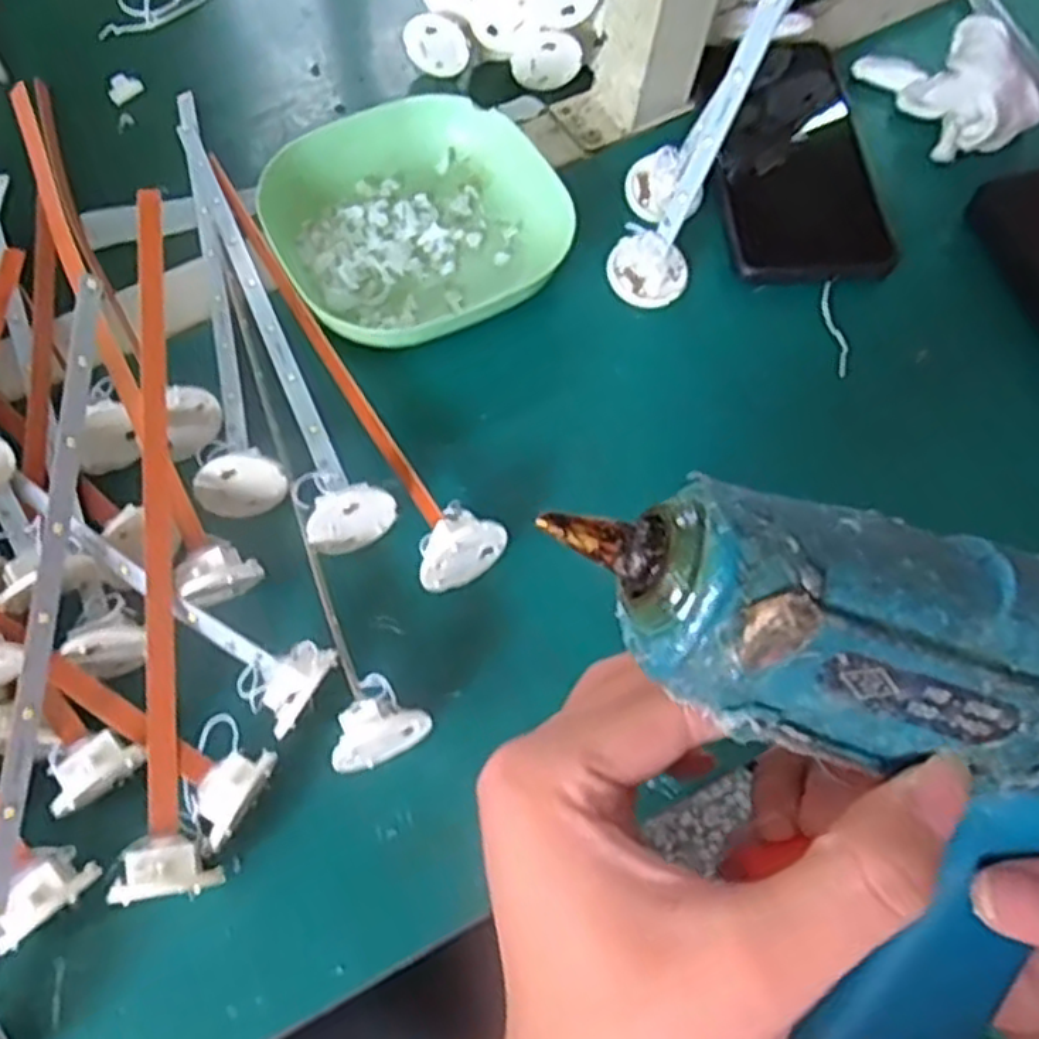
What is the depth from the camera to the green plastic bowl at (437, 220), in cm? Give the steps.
Opposite edges: (287, 275), (547, 159)
True size across the line of sight ≈ 14.4 cm
Size in pixels = sqrt((547 - 287)^2 + (275 - 159)^2) = 285 px
Focal length ≈ 900 px
Distance from the camera = focal length * true size / size in pixels = 900 * 14.4 / 285 = 45.5 cm
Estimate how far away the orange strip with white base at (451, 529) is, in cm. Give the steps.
Opposite edges: (215, 158), (438, 593)
True size across the line of sight ≈ 23.1 cm
Size in pixels = sqrt((438 - 215)^2 + (593 - 158)^2) = 489 px
Distance from the camera = focal length * true size / size in pixels = 900 * 23.1 / 489 = 42.5 cm
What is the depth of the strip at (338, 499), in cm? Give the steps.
Opposite edges: (195, 128), (336, 555)
True size across the line of sight ≈ 22.1 cm
Size in pixels = sqrt((336 - 195)^2 + (555 - 128)^2) = 450 px
Distance from the camera = focal length * true size / size in pixels = 900 * 22.1 / 450 = 44.2 cm
